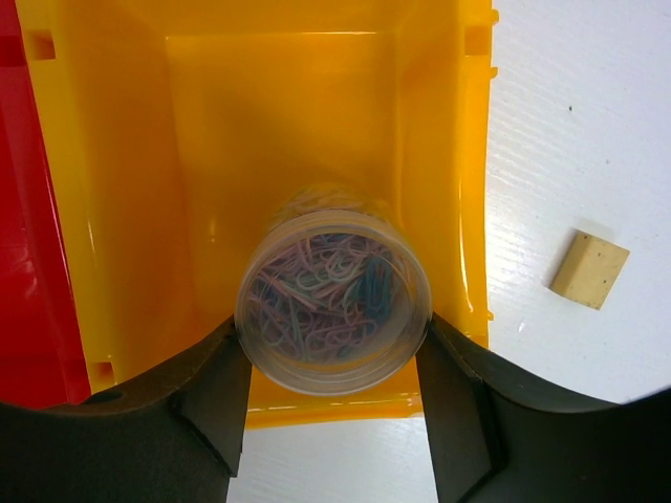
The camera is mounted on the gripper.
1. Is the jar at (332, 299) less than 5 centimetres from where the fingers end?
Yep
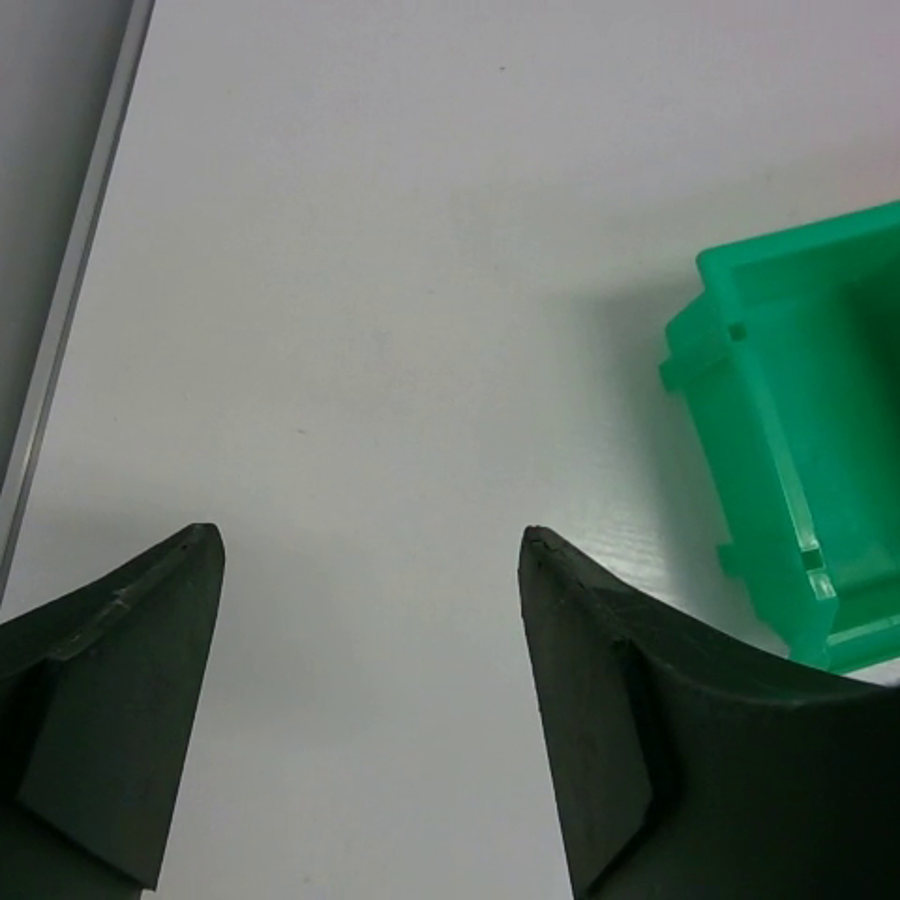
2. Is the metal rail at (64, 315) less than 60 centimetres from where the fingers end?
Yep
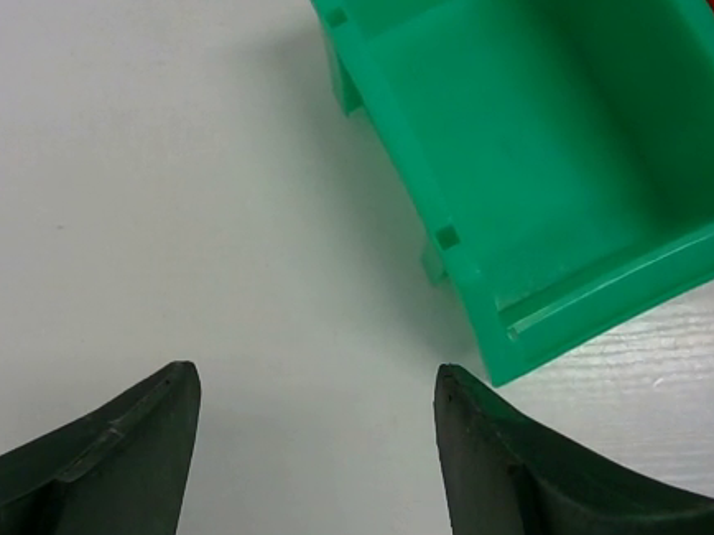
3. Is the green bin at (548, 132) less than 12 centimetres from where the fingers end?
Nope
